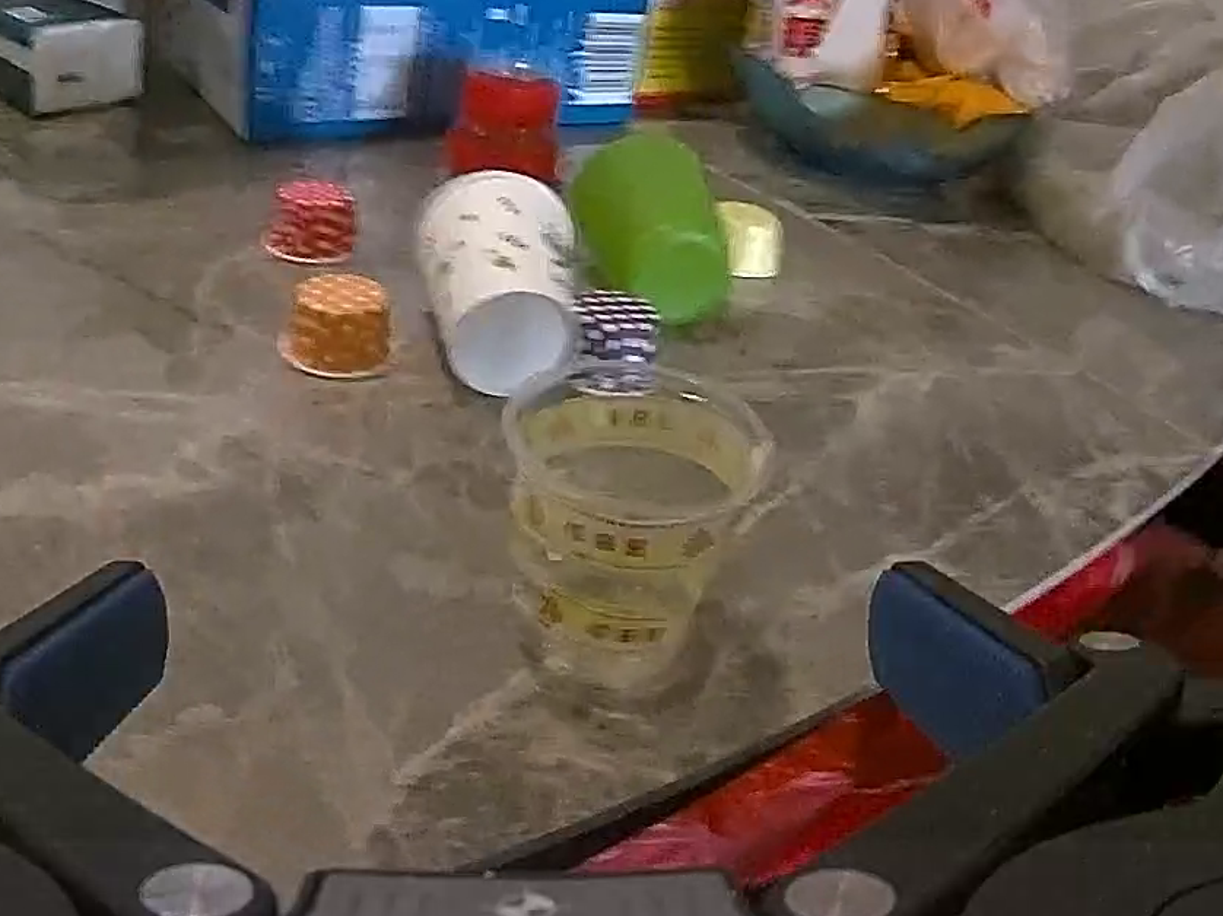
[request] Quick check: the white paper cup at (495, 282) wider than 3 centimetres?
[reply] Yes.
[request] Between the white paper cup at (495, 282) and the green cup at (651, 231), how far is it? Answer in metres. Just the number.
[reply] 0.105
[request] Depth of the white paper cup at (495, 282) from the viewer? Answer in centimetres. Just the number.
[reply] 42.5
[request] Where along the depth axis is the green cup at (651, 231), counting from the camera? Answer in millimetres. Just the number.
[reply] 499
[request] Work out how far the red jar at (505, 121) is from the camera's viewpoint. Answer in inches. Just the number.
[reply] 25.0
